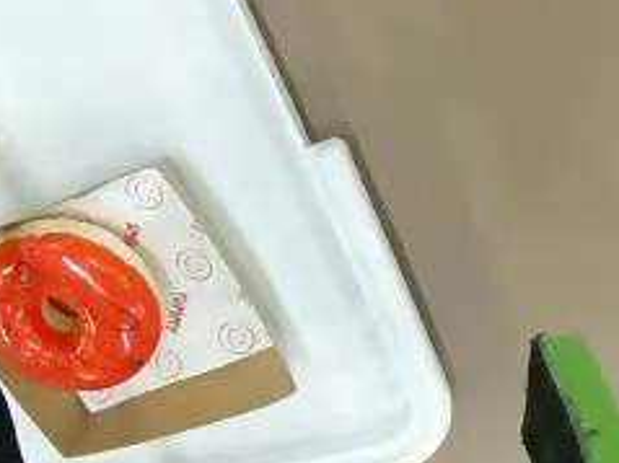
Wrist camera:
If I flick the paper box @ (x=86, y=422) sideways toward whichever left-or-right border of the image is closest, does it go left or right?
left
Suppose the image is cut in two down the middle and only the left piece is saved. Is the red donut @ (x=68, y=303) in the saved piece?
yes
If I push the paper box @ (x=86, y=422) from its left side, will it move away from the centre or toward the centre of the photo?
toward the centre
